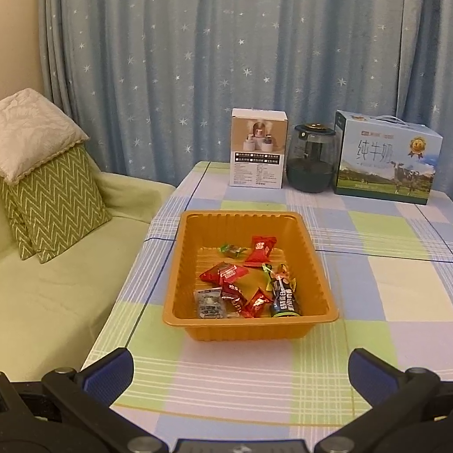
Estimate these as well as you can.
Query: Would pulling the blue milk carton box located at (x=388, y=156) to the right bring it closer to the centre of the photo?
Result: No
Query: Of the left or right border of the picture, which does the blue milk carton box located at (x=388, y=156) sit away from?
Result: Left
